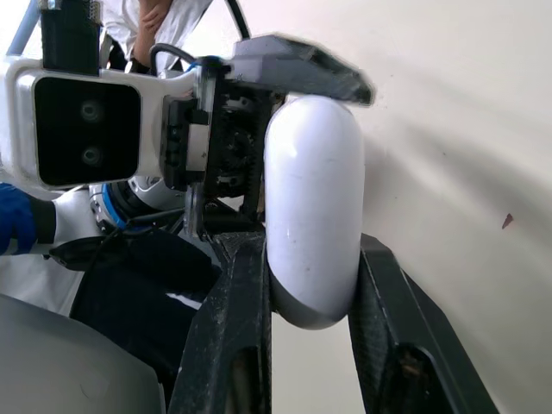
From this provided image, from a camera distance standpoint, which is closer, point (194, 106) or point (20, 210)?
point (194, 106)

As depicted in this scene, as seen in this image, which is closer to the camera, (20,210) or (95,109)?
(95,109)

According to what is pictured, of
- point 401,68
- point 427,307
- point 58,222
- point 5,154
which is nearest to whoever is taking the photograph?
point 427,307

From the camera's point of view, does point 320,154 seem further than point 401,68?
No

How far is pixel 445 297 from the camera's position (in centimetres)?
15.3

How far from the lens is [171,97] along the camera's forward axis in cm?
14.9

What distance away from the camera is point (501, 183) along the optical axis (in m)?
0.15

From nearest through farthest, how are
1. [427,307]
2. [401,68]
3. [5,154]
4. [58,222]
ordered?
[427,307] < [5,154] < [401,68] < [58,222]

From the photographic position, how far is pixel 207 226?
6.02 inches

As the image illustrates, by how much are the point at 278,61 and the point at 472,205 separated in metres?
0.12

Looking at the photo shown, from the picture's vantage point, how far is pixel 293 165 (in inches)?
2.63

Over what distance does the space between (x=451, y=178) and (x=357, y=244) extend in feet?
0.41

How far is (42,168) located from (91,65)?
44mm

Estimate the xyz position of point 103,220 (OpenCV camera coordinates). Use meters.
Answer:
(-0.160, 0.012, 0.307)

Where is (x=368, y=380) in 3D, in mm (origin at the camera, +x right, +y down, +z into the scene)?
(19, 35, 68)

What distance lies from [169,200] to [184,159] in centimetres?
14.6

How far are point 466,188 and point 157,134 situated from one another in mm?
151

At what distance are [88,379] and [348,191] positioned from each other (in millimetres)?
289

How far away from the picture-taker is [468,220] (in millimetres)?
159

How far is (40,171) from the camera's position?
0.403 feet

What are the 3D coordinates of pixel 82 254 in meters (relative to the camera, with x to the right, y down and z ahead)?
(-0.183, 0.044, 0.311)

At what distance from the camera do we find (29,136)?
11.9 cm

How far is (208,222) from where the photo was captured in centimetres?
15.3
